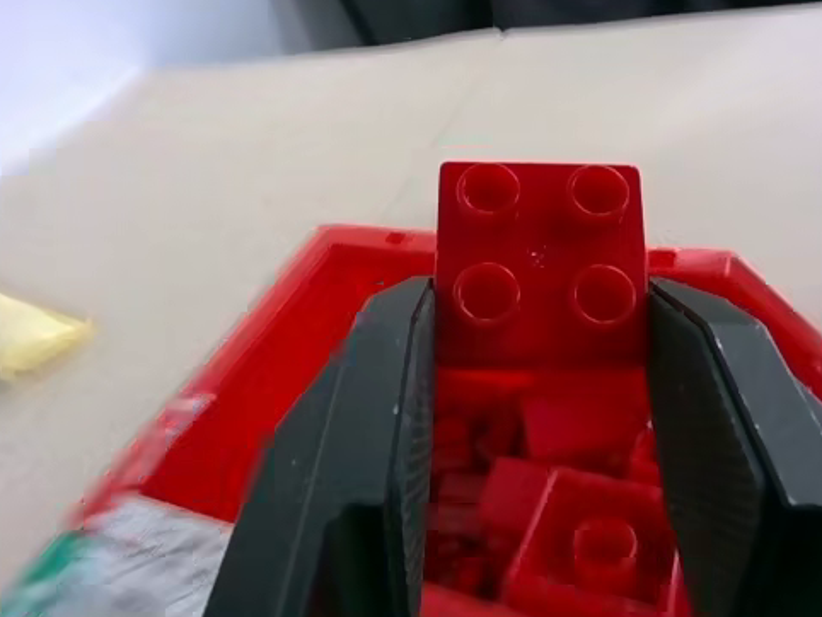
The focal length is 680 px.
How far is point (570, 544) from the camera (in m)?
0.166
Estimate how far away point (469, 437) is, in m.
0.225
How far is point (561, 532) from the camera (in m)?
0.170
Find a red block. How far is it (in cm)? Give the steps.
Location: (539, 247)
Endpoints: (437, 265), (645, 265)
Size in the image = 645 - 437 = 208 px
Actual size ≈ 3.1 cm
Distance = focal length * actual size / size in the image = 680 * 3.1 / 208 = 10.1 cm
